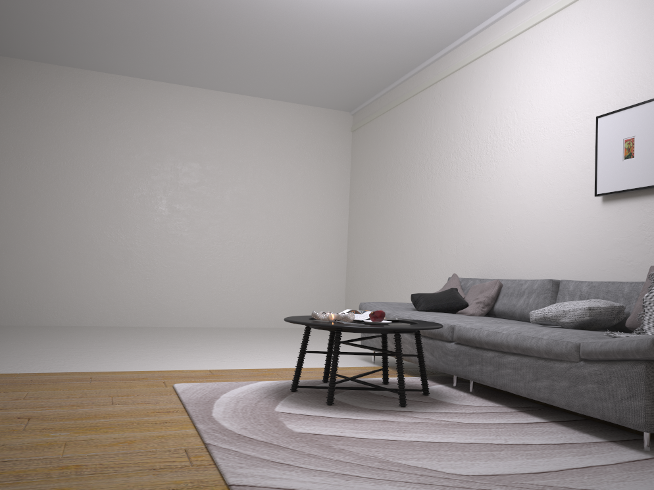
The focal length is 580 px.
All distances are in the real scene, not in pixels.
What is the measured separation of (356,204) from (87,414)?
5979mm

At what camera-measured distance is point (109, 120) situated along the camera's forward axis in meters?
7.57

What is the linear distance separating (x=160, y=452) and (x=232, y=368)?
2165mm

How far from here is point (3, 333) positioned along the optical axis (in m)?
6.18

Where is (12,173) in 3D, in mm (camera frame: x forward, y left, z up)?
(7168, 3762, 859)

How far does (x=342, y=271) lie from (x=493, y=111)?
12.5 ft

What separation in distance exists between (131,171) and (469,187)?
4.39m

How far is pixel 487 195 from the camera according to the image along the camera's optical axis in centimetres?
537

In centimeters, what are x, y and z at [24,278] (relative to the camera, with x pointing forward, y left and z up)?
(716, 362, -40)

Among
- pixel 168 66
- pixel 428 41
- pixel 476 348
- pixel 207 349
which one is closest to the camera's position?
pixel 476 348

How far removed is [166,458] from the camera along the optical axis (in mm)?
2144

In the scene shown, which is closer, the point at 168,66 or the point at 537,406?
the point at 537,406

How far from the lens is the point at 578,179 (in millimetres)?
4297

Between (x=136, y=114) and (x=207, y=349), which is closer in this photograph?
(x=207, y=349)

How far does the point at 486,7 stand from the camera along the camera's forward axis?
5233 mm

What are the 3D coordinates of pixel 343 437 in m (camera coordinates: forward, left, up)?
(2.46, -0.07, -0.81)

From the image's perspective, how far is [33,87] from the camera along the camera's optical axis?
23.9 ft

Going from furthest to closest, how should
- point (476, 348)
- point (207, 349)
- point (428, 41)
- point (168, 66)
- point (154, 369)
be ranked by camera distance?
point (168, 66)
point (428, 41)
point (207, 349)
point (154, 369)
point (476, 348)

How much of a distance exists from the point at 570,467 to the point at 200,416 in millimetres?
1623

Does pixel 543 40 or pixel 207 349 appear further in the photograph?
pixel 207 349

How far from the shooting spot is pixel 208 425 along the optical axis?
259cm

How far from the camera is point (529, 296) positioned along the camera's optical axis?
4.17 metres

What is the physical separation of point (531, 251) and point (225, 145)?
4.75m
